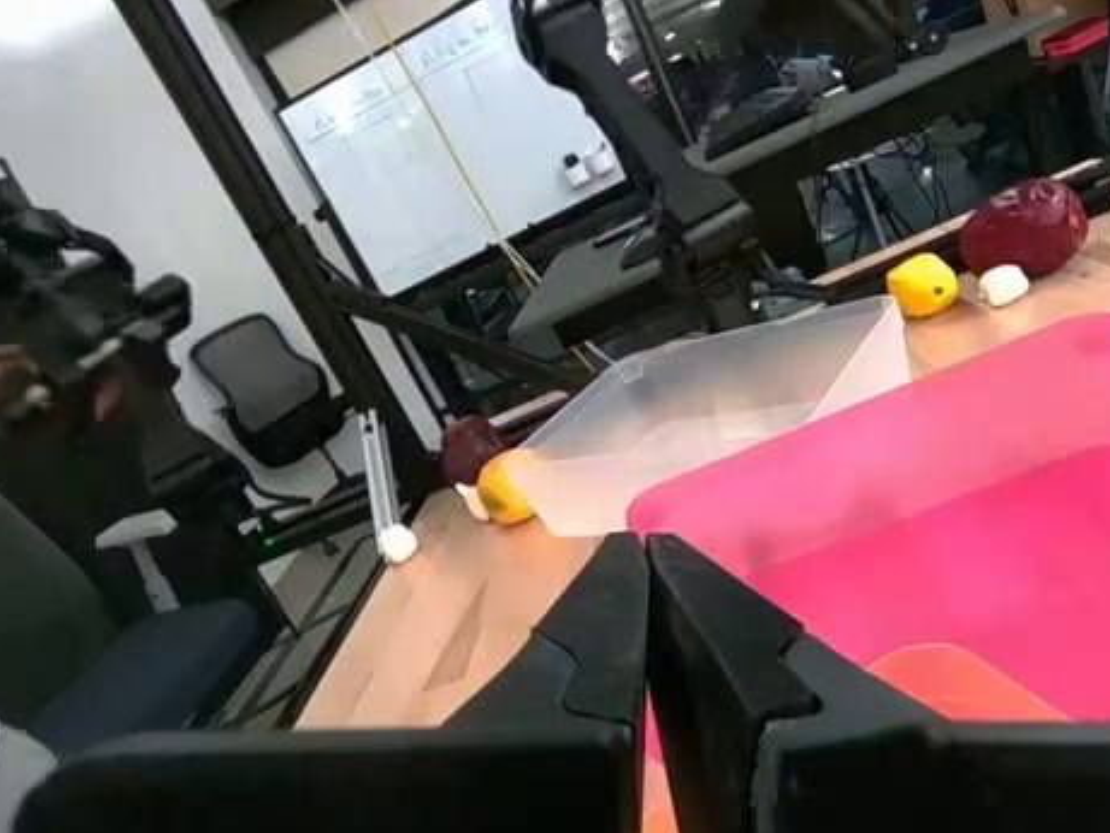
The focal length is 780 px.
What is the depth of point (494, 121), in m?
3.372
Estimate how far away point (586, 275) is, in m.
1.275
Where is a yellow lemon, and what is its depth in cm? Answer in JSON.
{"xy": [920, 282], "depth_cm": 62.2}
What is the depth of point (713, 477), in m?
0.421
